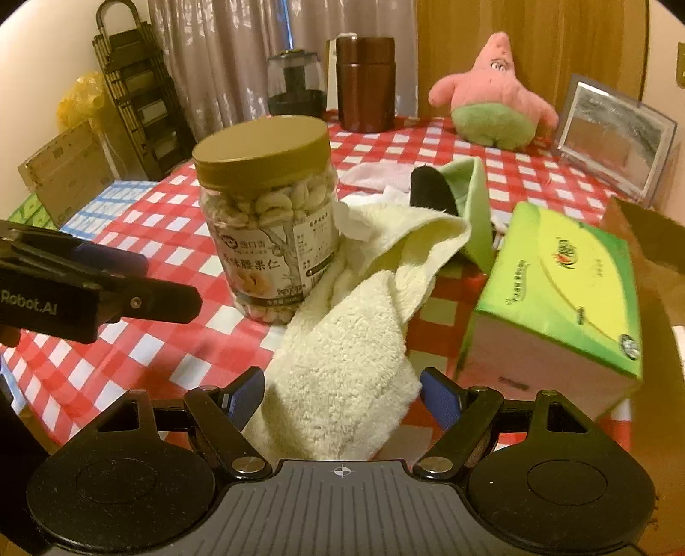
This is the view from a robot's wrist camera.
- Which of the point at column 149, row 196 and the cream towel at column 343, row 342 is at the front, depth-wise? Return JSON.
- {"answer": "cream towel at column 343, row 342"}
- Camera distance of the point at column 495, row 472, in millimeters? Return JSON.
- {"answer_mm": 49}
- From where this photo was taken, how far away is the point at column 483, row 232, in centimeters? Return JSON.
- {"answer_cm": 22}
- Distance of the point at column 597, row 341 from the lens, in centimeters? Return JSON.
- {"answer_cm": 11}
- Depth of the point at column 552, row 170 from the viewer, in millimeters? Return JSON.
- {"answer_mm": 410}
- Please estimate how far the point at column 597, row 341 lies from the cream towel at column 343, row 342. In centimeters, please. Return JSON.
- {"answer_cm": 12}
